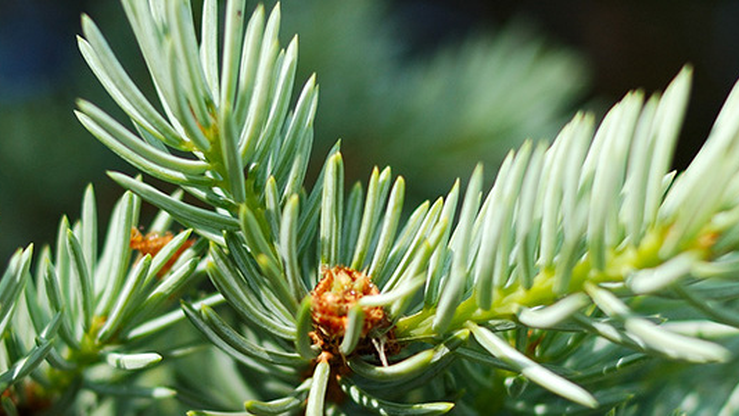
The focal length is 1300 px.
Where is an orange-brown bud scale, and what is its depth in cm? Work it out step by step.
Location: (337, 315)
Endpoints: (323, 269), (383, 359)
Apparent size = sqrt((383 - 323)**2 + (359 - 269)**2) = 108 px
Real size ~ 1.1 cm
Distance = focal length * real size / apparent size = 1300 * 1.1 / 108 = 13.2 cm
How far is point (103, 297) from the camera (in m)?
0.14
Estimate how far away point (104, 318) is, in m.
0.14
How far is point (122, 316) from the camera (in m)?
0.14
